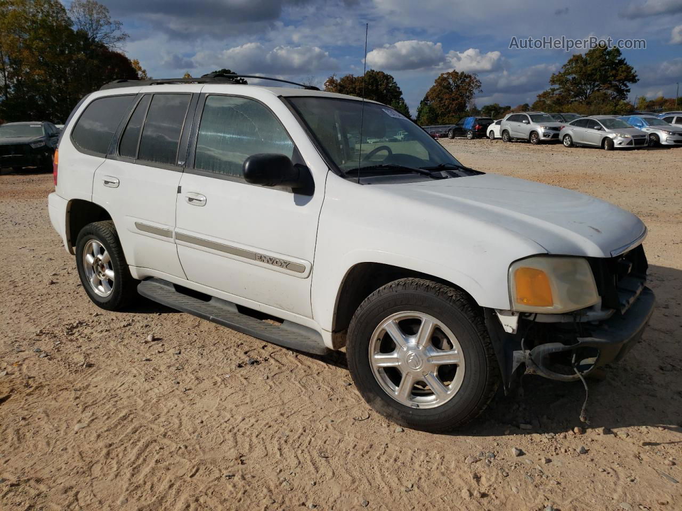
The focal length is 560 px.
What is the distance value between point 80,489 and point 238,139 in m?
2.29

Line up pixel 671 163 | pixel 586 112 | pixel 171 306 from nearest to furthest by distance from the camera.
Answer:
1. pixel 171 306
2. pixel 671 163
3. pixel 586 112

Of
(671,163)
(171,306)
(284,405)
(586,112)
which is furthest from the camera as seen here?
(586,112)

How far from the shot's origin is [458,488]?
2674mm

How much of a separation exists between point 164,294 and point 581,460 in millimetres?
3079

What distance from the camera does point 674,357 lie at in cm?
403

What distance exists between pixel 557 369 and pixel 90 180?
389 centimetres

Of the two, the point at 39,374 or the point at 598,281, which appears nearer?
the point at 598,281

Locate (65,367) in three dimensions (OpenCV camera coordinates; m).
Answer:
(-1.89, 0.77, 3.88)

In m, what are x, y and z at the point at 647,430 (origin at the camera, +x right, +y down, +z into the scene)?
(1.72, 0.98, 3.16)

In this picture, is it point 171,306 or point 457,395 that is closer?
point 457,395

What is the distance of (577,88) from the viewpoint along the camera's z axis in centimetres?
5300

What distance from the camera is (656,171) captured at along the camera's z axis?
1617cm

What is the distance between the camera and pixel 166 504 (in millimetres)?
2537

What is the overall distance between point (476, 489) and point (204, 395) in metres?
1.74

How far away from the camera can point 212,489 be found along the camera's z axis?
2.64m

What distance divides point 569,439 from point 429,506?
3.32ft

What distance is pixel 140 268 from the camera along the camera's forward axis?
452cm

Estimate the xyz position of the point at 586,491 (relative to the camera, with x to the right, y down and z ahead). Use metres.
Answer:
(1.16, 1.11, 2.66)

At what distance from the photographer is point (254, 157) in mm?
3174

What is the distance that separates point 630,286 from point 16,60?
160ft

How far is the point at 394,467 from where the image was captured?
112 inches

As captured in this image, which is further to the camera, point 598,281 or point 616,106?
point 616,106
